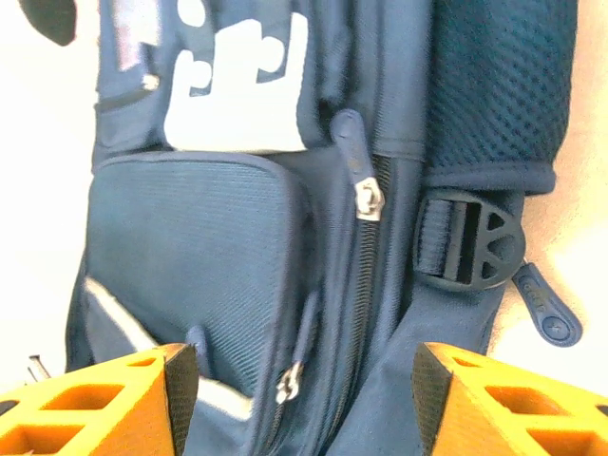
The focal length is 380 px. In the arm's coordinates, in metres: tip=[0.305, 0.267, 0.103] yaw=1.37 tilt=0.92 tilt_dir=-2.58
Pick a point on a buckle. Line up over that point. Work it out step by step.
Buckle: at (471, 237)
Spot straight below the gripper: (406, 337)
Offset right in the image ≈ 0.026 m
Offset up in the image ≈ 0.034 m
Image right, in the arm's axes = (cos(yaw), sin(yaw)) = (cos(1.37), sin(1.37)) = (0.199, 0.980)
Image up, in the arm's axes = (-sin(yaw), cos(yaw)) = (-0.980, 0.199)
Move = offset right × image right + offset up × image up = 0.026 × (0.199, 0.980) + 0.034 × (-0.980, 0.199) = (-0.028, 0.032) m
Goal = tip + move = (0.305, 0.267) + (-0.028, 0.032) = (0.277, 0.299) m
Length of the move = √((-0.028)² + 0.032²) = 0.043 m
Already lined up (within 0.02 m)? 0.043 ≥ 0.02, so no
